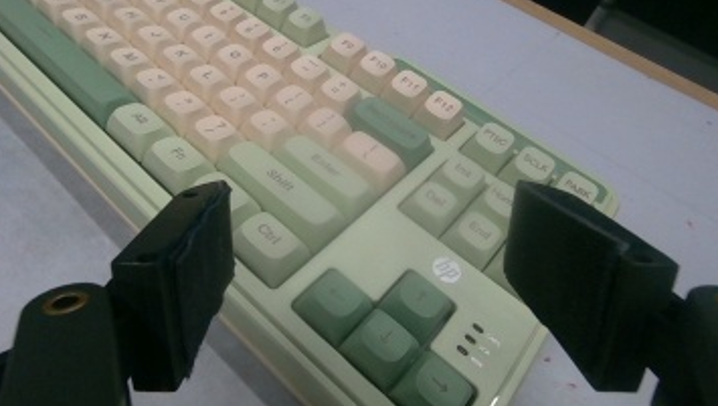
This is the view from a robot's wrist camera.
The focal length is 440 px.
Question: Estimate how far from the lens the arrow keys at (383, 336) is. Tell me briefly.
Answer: Roughly 12.7 centimetres from the viewpoint.

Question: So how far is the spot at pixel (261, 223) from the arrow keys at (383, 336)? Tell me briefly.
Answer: About 5.2 centimetres apart.

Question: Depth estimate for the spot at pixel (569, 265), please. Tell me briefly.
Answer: Roughly 8.1 centimetres.

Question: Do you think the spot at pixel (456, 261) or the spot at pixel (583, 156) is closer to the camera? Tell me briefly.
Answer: The spot at pixel (456, 261) is in front.

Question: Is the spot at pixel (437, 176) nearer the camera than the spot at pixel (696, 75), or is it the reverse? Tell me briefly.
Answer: It looks like the spot at pixel (437, 176) is nearer.

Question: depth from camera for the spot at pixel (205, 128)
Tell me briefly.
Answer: Somewhere near 16.3 centimetres.

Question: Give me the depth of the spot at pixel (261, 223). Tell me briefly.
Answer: That's 14.3 centimetres.

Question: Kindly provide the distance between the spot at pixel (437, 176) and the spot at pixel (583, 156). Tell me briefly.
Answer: 14.0 centimetres

